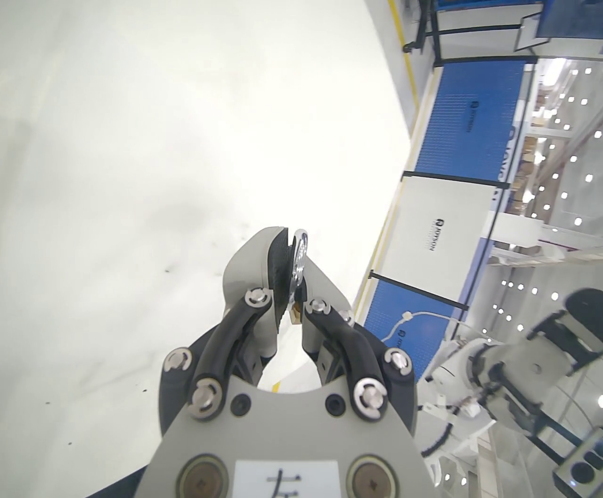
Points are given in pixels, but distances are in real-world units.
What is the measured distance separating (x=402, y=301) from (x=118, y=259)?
328.8cm

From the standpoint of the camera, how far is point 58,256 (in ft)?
0.41

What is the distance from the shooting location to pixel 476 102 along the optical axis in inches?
99.44

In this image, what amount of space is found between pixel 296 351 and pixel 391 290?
2924mm

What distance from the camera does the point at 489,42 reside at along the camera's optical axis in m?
2.28

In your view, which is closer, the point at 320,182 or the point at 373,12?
the point at 320,182

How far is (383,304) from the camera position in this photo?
3.08 meters

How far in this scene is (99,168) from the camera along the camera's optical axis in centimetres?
12.6

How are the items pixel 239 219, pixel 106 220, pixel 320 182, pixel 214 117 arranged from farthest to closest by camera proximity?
pixel 320 182, pixel 239 219, pixel 214 117, pixel 106 220

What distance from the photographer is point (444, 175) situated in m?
2.72

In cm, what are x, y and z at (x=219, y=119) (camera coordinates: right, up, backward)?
(-5.7, 10.1, -17.1)

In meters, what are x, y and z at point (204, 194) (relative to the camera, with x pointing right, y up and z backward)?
(-0.073, 0.046, -0.184)

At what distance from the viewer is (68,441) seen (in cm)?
16.0

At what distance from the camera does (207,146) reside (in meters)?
0.17

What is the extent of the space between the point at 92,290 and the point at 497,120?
368.8cm

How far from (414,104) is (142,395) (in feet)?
11.31

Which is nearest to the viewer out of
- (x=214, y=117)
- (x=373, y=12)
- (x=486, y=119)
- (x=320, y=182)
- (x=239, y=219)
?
(x=214, y=117)

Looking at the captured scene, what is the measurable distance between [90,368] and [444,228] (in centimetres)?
326.4

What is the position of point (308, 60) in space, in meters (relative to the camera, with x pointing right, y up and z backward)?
(0.015, 0.188, -0.216)

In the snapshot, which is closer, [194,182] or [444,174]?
[194,182]

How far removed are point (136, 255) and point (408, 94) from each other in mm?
3084

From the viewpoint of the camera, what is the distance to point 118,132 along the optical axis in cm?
12.7

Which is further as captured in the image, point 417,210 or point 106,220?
point 417,210
